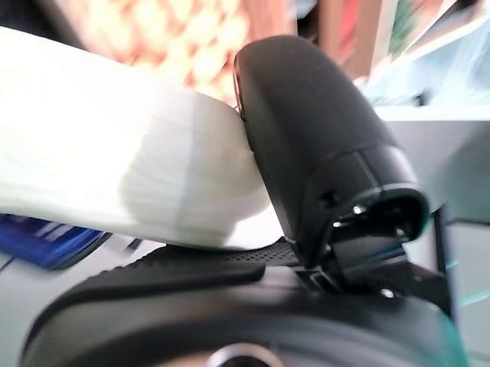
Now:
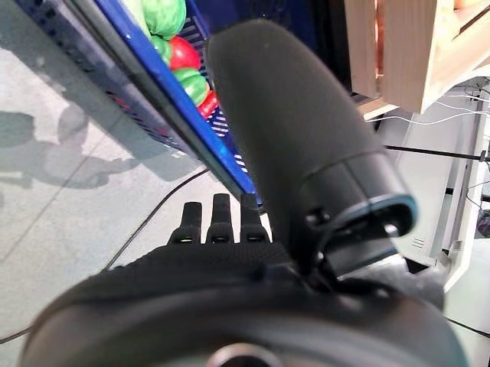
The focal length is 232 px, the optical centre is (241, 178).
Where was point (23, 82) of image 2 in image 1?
out of view
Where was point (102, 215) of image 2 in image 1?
out of view
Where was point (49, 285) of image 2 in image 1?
out of view
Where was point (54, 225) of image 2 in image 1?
out of view
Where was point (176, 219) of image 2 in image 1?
[27, 280]
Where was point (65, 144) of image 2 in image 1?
out of view
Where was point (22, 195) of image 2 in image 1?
out of view
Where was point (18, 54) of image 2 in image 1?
out of view
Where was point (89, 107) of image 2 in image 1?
out of view
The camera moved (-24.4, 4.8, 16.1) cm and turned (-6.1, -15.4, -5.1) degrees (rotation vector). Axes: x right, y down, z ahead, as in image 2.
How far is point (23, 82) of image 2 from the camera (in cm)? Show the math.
Same point in image 1: out of view, so can't triangulate
Depth ≈ 36.5 cm
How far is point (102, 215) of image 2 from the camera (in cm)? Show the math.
Same point in image 1: out of view, so can't triangulate
Depth ≈ 50.3 cm
